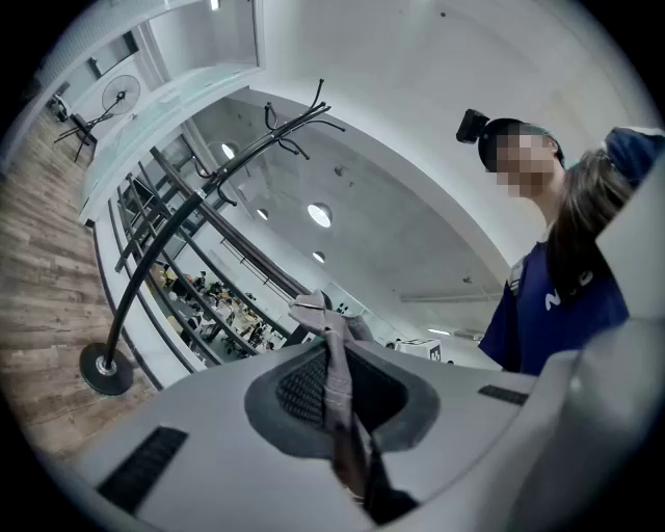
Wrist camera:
Question: How far is pixel (358, 202) from where the picture was taken? Roughly is fine. Spell it out.
Answer: One hundred thirty-seven inches.

Question: is pixel (346, 374) more distant from the lens than pixel (389, 154)
Answer: Nope.

Question: What's the depth to pixel (420, 218)? Roughly is fine. Spell it out.
Answer: One hundred twelve inches.

Question: Pixel (426, 150) closer than 30 inches to the lens?
Answer: Nope.

Question: Please tell me the depth of pixel (435, 191) as seen from the camera. Roughly is fine. Spell it out.
Answer: Forty-one inches.

